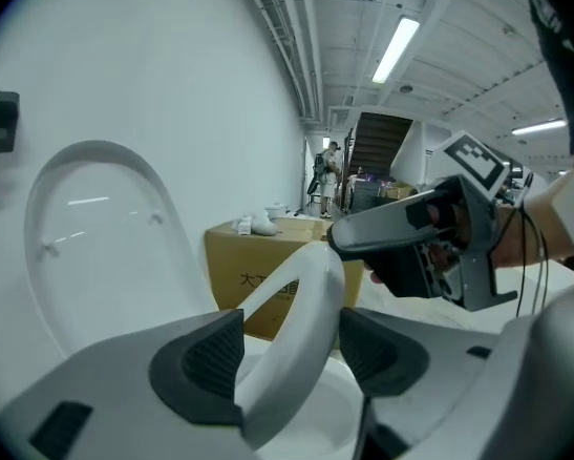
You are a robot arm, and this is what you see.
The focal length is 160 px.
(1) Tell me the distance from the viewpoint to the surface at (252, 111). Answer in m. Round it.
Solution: 1.10 meters
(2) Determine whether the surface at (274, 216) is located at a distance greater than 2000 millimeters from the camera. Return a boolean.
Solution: false
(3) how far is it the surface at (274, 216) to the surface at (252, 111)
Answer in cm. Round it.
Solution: 91 centimeters
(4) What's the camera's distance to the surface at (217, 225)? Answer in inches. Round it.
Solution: 35 inches
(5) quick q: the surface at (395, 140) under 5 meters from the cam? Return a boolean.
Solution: true
